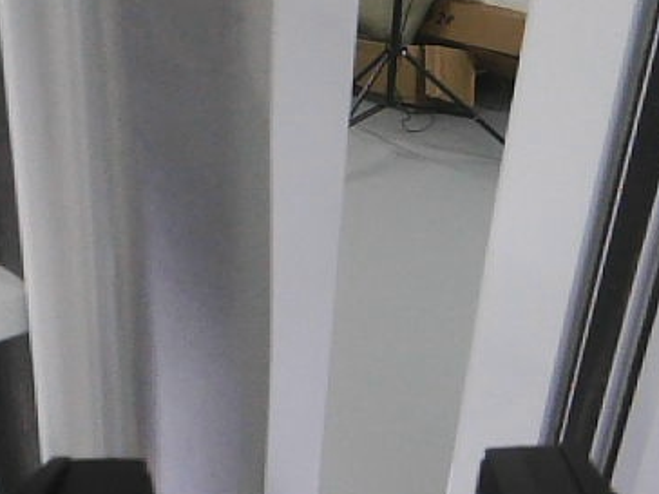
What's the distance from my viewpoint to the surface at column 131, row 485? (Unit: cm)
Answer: 10 centimeters.
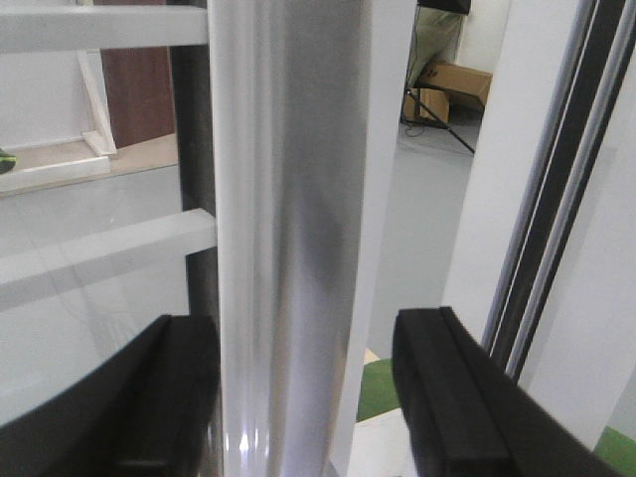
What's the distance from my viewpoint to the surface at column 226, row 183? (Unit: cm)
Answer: 18 centimeters.
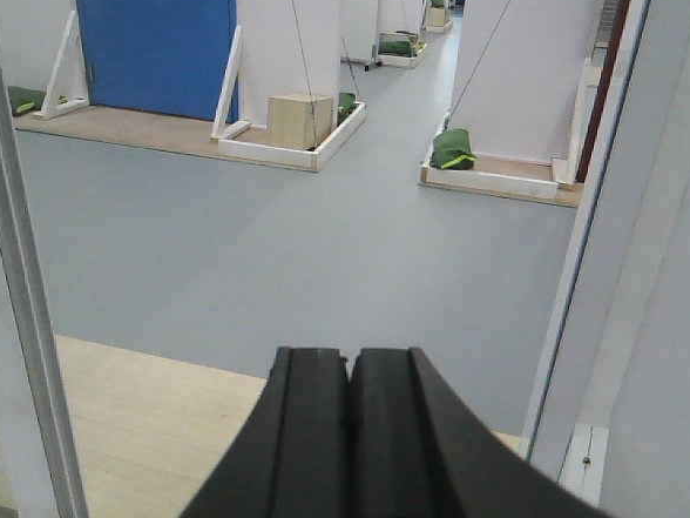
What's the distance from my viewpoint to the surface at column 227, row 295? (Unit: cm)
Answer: 183 centimeters.
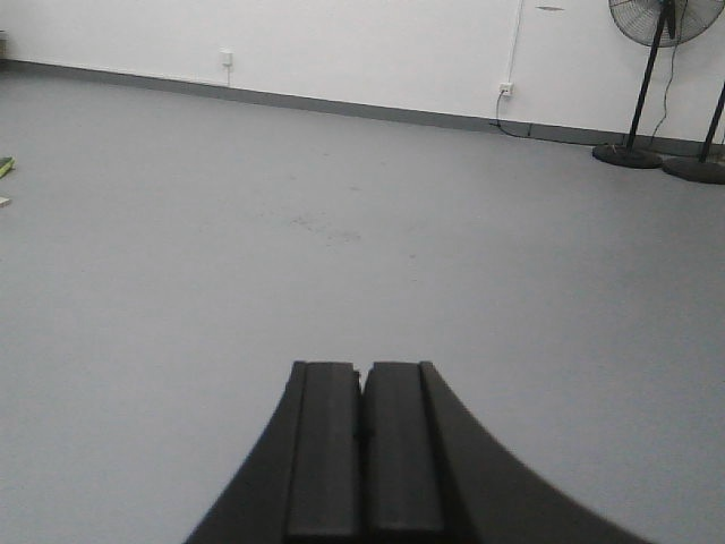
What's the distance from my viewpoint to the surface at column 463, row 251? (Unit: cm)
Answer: 225 centimeters.
